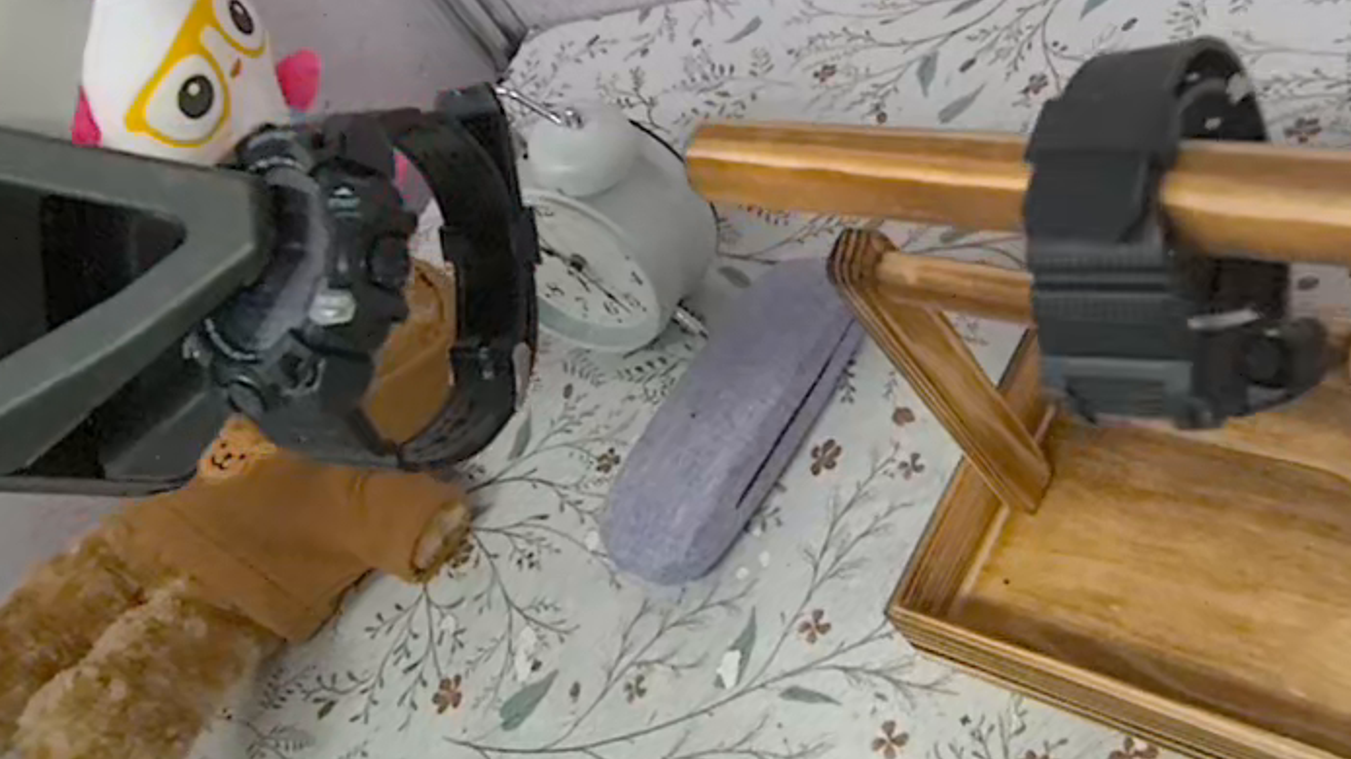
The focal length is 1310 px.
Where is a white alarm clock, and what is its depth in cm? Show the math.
Pixel: (610, 197)
Opposite edges: (603, 111), (640, 349)
Apparent span = √((640 − 603)² + (349 − 111)²) = 241 px
Physical span ≈ 11.7 cm
Depth = focal length × physical span / apparent span = 1310 × 11.7 / 241 = 63.6 cm
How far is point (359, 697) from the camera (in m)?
0.63
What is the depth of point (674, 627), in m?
0.56
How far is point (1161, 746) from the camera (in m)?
0.43
